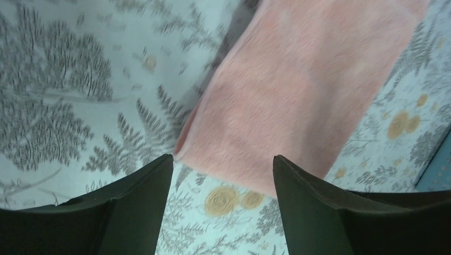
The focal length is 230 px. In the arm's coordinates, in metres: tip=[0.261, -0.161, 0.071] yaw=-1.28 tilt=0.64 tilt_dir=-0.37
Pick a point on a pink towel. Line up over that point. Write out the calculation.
Pink towel: pixel (301, 74)
Going straight down, the gripper lands at: (198, 132)
Error right in the image ≈ 0.100 m
Error up in the image ≈ 0.043 m
Image right, in the arm's axes = (cos(yaw), sin(yaw)) = (cos(-1.28), sin(-1.28)) = (0.287, -0.958)
Image up, in the arm's axes = (-sin(yaw), cos(yaw)) = (0.958, 0.287)
Move = error right × image right + error up × image up = 0.100 × (0.287, -0.958) + 0.043 × (0.958, 0.287) = (0.070, -0.083) m
New position = tip + move = (0.261, -0.161) + (0.070, -0.083) = (0.331, -0.244) m
Distance to move = √(0.070² + (-0.083)²) = 0.109 m
Lined up before the move (within 0.02 m)? 0.109 ≥ 0.02, so no
